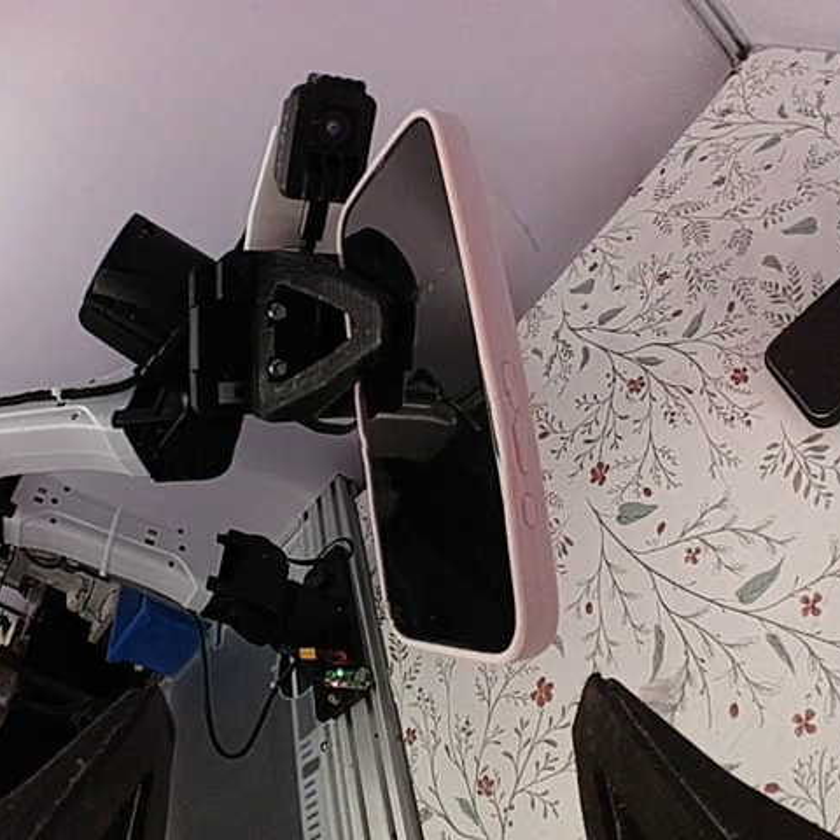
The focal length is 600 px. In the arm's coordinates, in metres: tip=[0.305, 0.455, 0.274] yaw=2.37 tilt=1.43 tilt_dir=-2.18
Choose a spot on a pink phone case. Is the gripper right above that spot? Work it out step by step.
Pink phone case: at (487, 284)
Spot straight below the gripper: (785, 797)
Gap right in the image: about 0.049 m, ignoring height (the point only appears left of the landing spot because of the viewpoint)
Gap up in the image: about 0.086 m
Image right, in the arm's axes = (cos(yaw), sin(yaw)) = (cos(2.37), sin(2.37)) = (-0.717, 0.697)
Image up, in the arm's axes = (-sin(yaw), cos(yaw)) = (-0.697, -0.717)
Move = gap right * image right + gap up * image up = 0.049 * (-0.717, 0.697) + 0.086 * (-0.697, -0.717) = (-0.095, -0.028) m
Target = tip + move = (0.305, 0.455) + (-0.095, -0.028) = (0.210, 0.427) m
Distance to move = sqrt((-0.095)^2 + (-0.028)^2) = 0.099 m
Lined up (within 0.02 m)? 0.099 >= 0.02, so no
